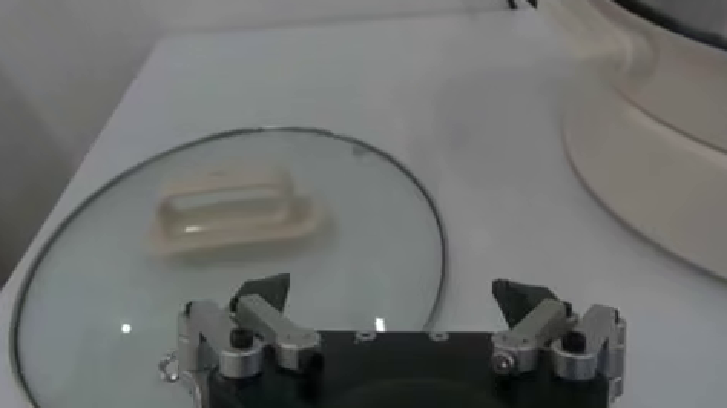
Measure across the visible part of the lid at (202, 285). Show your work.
Real size ≈ 28.3 cm
Edge pixels: (17, 379), (414, 179)
Apparent size = √((414 - 17)² + (379 - 179)²) = 445 px
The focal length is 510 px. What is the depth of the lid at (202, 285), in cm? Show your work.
Distance from the camera = focal length × real size / apparent size = 510 × 28.3 / 445 = 32.4 cm
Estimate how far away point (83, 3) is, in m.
0.61
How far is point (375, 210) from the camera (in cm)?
37.3
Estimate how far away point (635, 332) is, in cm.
29.3
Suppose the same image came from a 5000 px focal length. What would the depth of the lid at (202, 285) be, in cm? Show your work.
Distance from the camera = focal length × real size / apparent size = 5000 × 28.3 / 445 = 318.0 cm
